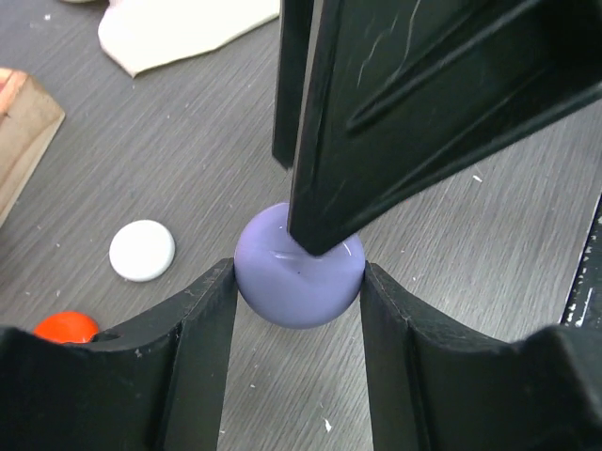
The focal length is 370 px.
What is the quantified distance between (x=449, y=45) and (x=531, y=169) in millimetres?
301

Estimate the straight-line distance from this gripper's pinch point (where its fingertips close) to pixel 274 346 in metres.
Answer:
0.139

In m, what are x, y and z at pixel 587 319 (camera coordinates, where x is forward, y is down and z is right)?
(0.269, 0.069, 0.211)

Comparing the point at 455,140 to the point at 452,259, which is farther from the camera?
the point at 452,259

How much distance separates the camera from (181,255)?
29.8cm

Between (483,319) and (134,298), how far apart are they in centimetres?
26.4

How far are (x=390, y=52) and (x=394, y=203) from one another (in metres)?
0.035

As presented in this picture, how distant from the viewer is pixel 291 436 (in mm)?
244

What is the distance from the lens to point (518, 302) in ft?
0.905

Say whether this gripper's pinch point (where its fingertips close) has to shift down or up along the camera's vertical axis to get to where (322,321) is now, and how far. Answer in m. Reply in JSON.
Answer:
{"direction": "down", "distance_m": 0.018}

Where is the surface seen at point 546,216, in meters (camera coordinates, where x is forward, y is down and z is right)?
(0.303, -0.009, 0.204)

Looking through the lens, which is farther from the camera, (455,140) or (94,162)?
(94,162)

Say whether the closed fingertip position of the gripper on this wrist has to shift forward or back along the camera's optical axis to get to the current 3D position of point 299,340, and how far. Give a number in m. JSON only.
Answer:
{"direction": "forward", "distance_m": 0.119}

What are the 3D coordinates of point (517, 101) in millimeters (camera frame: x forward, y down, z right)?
(80, -28, 47)

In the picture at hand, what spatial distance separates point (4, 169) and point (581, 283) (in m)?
0.474

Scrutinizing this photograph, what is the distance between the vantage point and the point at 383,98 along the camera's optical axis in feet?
0.261

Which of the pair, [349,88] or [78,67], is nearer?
[349,88]

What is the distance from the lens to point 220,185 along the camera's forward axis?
323 mm

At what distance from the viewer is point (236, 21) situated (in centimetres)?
38.7

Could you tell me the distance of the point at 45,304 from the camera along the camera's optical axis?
0.932 ft

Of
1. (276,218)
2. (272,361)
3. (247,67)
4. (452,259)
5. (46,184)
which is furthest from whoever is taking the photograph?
(247,67)

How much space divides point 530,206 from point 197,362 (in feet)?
1.024

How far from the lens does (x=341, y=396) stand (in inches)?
9.96

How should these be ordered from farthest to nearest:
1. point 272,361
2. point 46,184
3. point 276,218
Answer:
point 46,184 → point 272,361 → point 276,218

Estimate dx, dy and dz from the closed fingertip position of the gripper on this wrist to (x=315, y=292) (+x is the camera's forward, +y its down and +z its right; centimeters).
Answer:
(-1.9, 0.6, 0.7)

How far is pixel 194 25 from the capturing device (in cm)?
38.1

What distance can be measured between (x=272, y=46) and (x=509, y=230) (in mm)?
295
